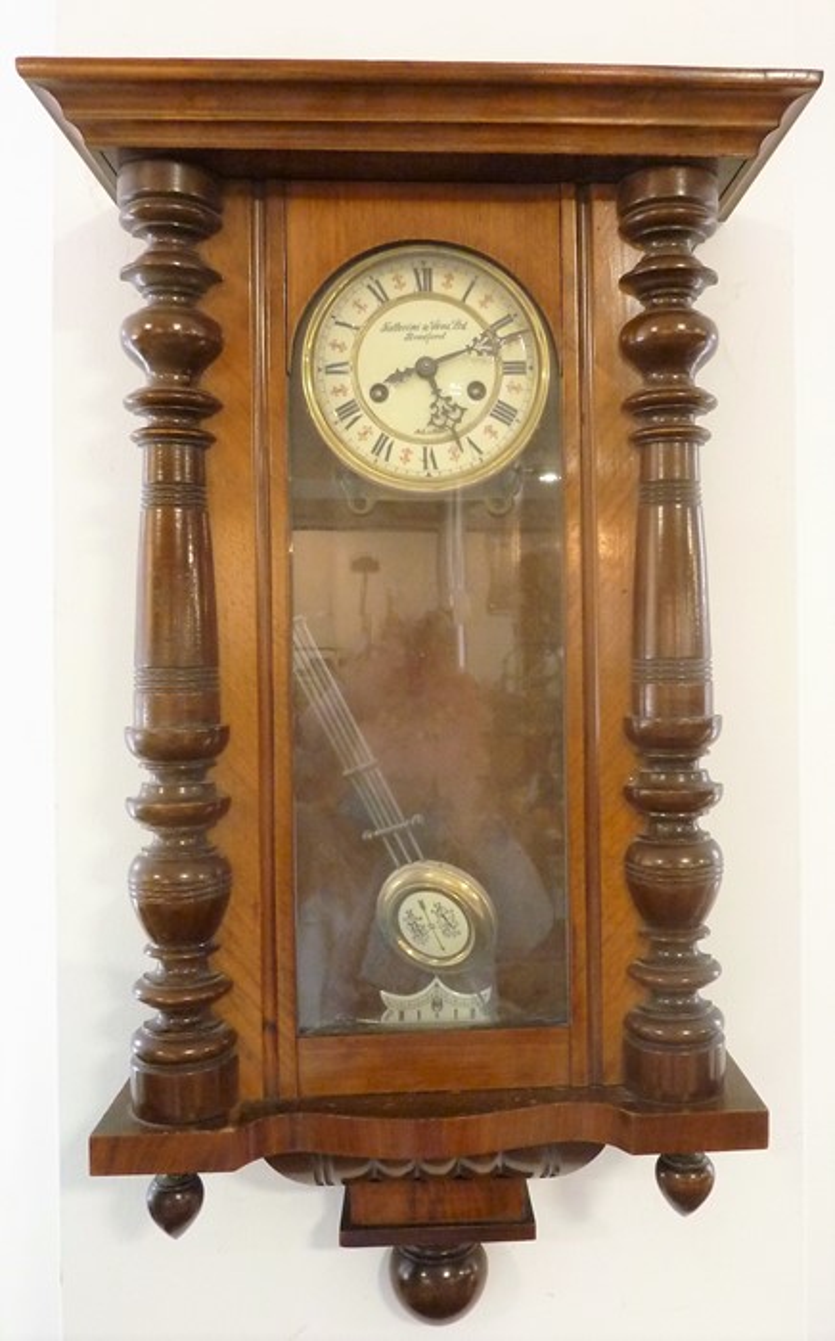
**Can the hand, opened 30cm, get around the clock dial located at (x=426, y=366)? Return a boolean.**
True

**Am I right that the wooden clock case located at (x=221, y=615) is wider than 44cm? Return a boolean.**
False

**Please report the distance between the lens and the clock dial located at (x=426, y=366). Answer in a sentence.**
Seen from the camera, the clock dial located at (x=426, y=366) lies at a depth of 85.3cm.

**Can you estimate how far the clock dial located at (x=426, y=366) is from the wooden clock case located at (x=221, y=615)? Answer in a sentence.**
As the crow flies, the wooden clock case located at (x=221, y=615) to the clock dial located at (x=426, y=366) is 20.3cm.

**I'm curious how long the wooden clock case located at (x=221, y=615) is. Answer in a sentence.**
Judging from the image, the wooden clock case located at (x=221, y=615) is about 76.3cm long.

